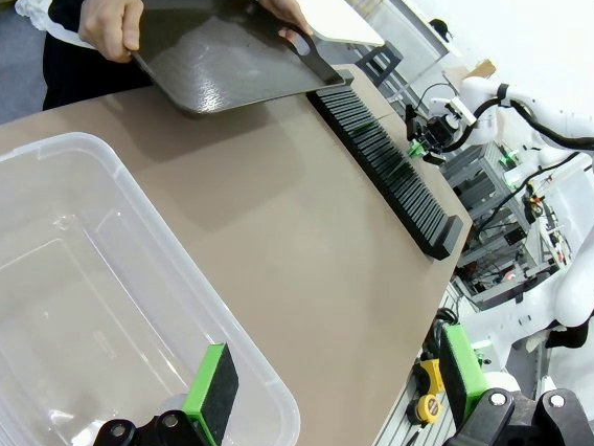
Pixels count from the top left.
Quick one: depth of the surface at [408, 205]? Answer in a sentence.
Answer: The range from the camera to the surface at [408, 205] is 31.7 in.
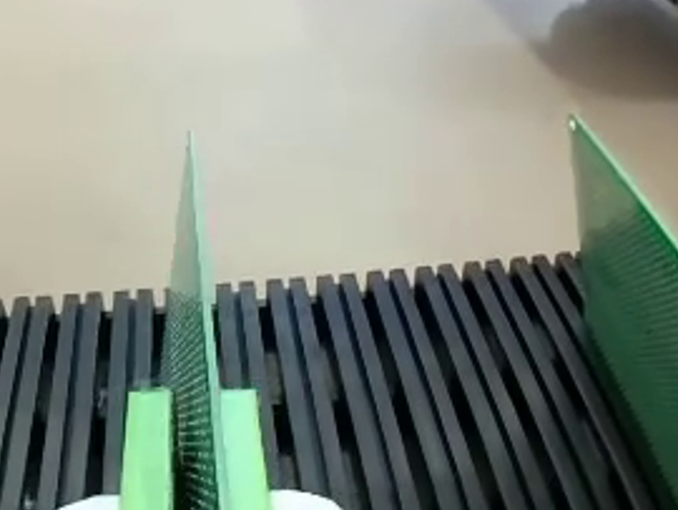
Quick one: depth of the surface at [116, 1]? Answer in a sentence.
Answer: The range from the camera to the surface at [116, 1] is 20.8 in.
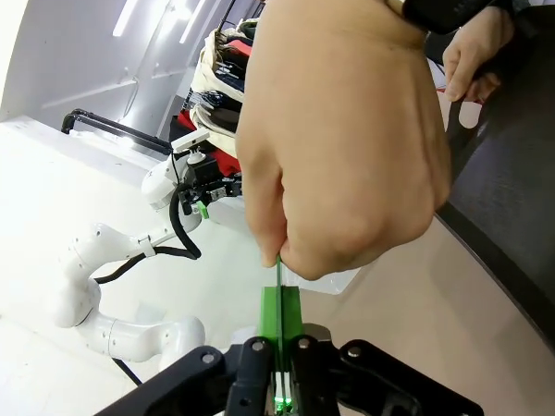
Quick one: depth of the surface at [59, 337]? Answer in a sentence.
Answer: The range from the camera to the surface at [59, 337] is 89.8 in.
